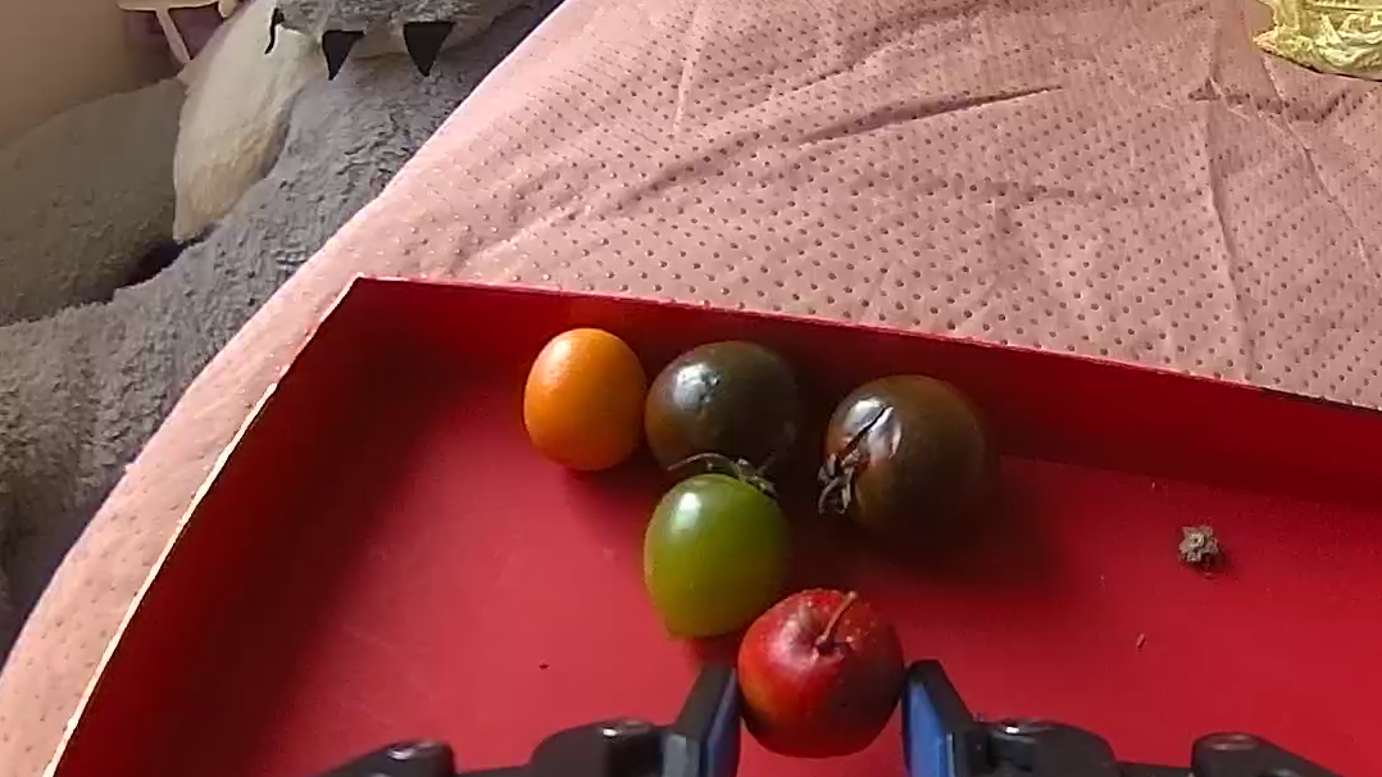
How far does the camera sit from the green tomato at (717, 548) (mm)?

Estimated at 186 mm.

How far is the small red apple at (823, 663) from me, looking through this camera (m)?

About 0.141 m from the camera.

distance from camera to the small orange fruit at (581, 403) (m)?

The depth is 0.212 m.

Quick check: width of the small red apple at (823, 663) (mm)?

About 25 mm across.

